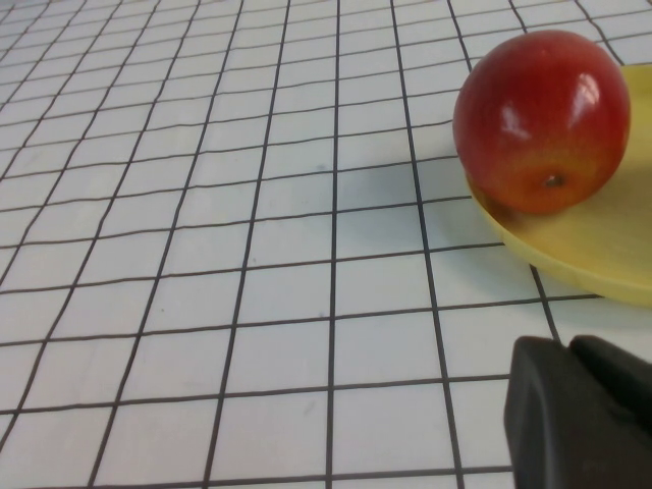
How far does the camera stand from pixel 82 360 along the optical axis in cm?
30.4

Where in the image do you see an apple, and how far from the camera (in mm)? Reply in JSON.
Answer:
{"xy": [539, 117], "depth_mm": 269}

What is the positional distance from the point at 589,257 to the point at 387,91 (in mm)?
208

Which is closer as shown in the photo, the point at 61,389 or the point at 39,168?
the point at 61,389

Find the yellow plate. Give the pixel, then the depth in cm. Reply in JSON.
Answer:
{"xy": [601, 256], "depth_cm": 29.2}

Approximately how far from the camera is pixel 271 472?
24.1 centimetres

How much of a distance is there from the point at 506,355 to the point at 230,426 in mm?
120

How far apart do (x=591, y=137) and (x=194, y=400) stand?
0.209 m

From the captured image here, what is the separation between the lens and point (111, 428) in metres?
0.271

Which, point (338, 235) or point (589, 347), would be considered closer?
point (589, 347)

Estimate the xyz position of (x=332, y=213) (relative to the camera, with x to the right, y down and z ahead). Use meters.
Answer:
(0.006, -0.023, 0.353)

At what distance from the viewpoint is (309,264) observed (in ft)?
1.067

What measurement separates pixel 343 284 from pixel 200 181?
14.3 centimetres

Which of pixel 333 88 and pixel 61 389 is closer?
pixel 61 389

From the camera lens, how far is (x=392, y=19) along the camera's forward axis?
0.531m

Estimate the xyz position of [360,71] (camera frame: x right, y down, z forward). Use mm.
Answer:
(29, -139, 473)

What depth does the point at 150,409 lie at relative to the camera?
0.274 m

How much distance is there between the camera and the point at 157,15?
0.640 metres

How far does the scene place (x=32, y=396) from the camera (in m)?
0.292
